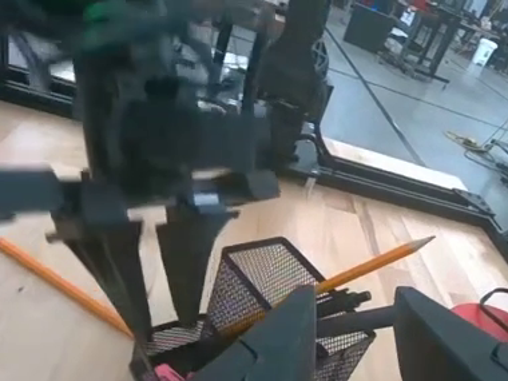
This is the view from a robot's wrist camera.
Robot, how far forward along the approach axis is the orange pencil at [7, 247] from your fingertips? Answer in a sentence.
In the gripper's forward direction, the gap from the tips to the orange pencil at [7, 247] measures 0.219 m.
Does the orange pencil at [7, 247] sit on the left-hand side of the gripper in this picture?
Yes
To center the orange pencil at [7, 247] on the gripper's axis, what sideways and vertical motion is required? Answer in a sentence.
The in-plane displacement from the gripper axis to the orange pencil at [7, 247] amounts to 0.256 m to the left and 0.071 m down.
